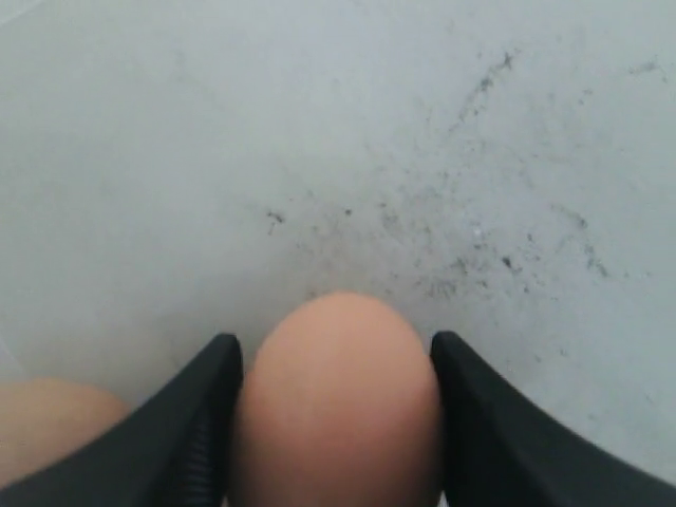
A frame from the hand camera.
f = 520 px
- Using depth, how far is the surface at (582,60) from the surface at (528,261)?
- 51 mm.
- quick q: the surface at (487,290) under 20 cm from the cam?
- Yes.
